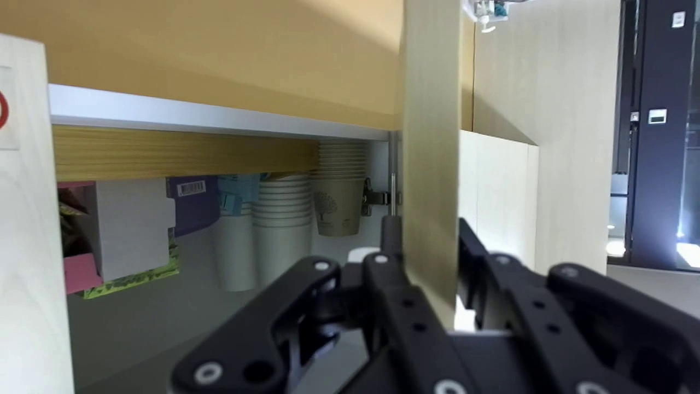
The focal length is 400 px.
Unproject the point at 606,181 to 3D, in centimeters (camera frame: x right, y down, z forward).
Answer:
(120.4, -8.1, 189.9)

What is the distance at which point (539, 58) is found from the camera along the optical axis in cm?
196.8

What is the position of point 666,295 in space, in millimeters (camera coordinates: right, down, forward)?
(3394, 1044, 4333)

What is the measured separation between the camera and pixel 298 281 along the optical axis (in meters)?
0.11

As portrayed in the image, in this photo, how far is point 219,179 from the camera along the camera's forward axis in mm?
453

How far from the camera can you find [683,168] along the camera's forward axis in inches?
171.84

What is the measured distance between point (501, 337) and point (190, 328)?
59.9 centimetres

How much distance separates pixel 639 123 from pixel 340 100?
480.8 cm

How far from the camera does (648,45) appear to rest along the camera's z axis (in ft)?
14.38

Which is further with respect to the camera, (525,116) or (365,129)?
(525,116)

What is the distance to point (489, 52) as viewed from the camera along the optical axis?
6.816 feet

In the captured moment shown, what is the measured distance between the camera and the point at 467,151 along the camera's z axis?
2.737ft

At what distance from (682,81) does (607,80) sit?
3.47m

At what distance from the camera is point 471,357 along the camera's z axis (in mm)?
88

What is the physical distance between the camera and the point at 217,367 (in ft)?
0.27

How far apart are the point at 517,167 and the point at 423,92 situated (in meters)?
1.43

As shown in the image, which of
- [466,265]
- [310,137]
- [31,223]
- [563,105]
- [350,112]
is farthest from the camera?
[563,105]

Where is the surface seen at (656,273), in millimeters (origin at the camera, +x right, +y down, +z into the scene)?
(3528, 868, 4658)

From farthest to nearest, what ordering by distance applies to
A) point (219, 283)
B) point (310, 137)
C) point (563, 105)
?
point (563, 105) > point (219, 283) > point (310, 137)

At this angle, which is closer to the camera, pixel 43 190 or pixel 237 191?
pixel 43 190

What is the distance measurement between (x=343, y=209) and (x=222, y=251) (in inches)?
8.75

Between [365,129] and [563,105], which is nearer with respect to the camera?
[365,129]

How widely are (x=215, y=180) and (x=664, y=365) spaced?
0.43 meters
